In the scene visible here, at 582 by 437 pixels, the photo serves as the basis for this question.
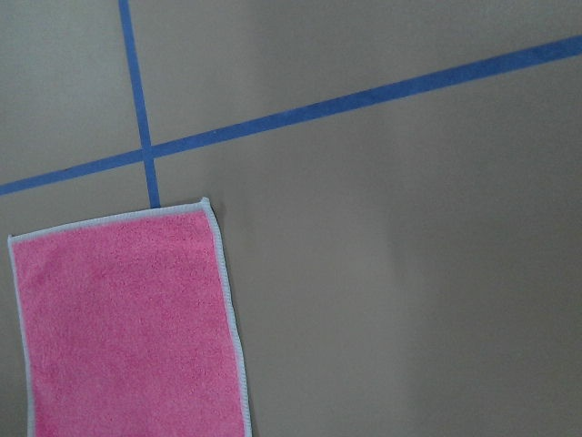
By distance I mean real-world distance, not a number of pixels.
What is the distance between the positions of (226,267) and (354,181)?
0.117 metres

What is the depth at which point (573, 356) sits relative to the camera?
231mm

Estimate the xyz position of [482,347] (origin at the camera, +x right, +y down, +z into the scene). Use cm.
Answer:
(11.4, 7.8, 25.0)

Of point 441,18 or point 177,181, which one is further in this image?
point 177,181

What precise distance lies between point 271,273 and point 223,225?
5.2 centimetres

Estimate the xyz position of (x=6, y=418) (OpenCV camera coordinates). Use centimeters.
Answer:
(-29.8, 21.1, 43.6)

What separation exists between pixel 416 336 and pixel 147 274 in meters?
0.214

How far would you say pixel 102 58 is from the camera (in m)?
0.351

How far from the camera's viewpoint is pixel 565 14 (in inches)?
8.73

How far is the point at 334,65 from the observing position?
10.75 inches

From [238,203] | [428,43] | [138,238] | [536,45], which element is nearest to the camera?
[536,45]

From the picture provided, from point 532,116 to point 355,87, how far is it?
4.06 inches

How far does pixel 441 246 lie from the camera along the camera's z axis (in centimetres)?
25.5

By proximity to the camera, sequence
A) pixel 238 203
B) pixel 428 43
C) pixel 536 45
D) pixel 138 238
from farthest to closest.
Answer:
pixel 138 238, pixel 238 203, pixel 428 43, pixel 536 45

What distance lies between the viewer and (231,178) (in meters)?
0.310

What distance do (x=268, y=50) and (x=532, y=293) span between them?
22.6 cm

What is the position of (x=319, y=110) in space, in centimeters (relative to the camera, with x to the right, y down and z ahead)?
(1.9, -7.1, 27.9)

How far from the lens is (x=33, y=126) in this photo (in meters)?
0.390

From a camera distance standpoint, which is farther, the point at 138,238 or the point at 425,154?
the point at 138,238

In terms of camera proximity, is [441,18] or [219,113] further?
[219,113]

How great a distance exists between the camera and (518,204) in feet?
0.777

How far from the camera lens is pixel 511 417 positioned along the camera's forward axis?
0.246 m

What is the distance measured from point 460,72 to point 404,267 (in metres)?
0.121
